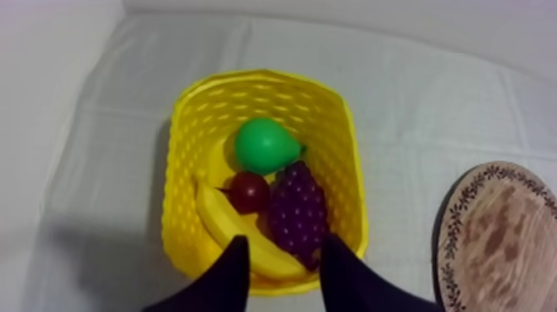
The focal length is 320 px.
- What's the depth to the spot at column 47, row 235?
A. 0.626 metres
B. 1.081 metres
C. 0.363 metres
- C. 0.363 metres
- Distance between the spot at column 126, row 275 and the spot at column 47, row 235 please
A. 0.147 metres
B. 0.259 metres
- A. 0.147 metres
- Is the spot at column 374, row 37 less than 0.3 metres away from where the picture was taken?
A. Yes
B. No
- B. No
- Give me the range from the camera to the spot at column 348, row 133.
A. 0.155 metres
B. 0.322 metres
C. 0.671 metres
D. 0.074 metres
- B. 0.322 metres
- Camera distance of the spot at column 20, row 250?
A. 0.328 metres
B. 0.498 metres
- A. 0.328 metres
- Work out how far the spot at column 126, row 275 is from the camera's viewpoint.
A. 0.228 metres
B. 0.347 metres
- B. 0.347 metres
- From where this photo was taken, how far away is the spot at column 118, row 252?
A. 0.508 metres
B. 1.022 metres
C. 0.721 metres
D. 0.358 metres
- D. 0.358 metres
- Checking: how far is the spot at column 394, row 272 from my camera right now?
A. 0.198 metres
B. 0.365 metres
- B. 0.365 metres
